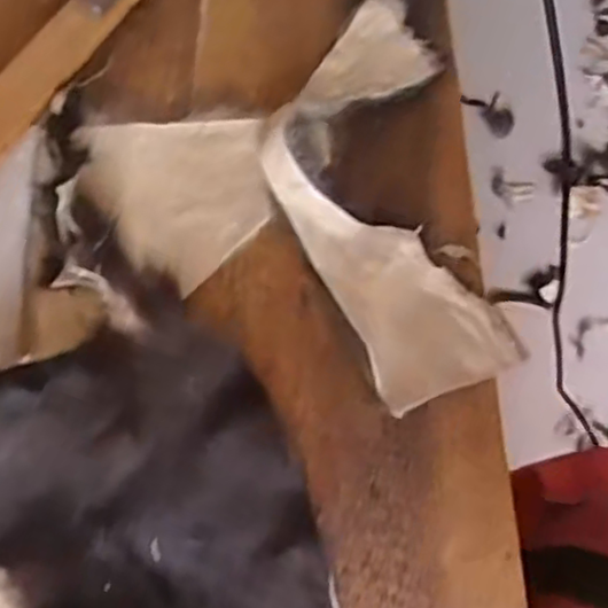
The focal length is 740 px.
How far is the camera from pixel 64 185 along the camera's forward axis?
0.464 m

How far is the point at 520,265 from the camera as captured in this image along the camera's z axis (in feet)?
4.824

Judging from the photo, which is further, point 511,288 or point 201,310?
point 511,288

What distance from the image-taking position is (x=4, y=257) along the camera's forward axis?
456 mm

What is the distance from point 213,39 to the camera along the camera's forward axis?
22.30 inches

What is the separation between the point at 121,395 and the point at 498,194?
1.195 meters

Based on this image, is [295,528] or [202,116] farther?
[202,116]

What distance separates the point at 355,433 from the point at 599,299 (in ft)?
3.589

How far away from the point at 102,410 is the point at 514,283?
1174 millimetres

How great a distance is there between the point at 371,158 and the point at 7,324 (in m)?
0.268

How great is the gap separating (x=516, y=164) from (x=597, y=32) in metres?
0.394

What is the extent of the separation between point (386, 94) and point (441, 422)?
0.771 feet

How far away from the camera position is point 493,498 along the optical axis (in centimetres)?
44.0

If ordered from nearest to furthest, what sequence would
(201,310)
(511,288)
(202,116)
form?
(201,310), (202,116), (511,288)

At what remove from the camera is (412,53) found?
550 mm

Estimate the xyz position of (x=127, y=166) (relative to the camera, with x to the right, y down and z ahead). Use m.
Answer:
(-0.123, -0.096, 0.499)

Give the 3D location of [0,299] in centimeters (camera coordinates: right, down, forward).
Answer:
(-19.0, -0.2, 44.6)

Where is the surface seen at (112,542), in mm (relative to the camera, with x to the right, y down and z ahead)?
(-104, 127, 400)

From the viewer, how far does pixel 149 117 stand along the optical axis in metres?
0.533

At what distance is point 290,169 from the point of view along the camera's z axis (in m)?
0.483

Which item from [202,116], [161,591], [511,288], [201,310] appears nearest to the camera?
[161,591]

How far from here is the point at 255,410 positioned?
437 mm
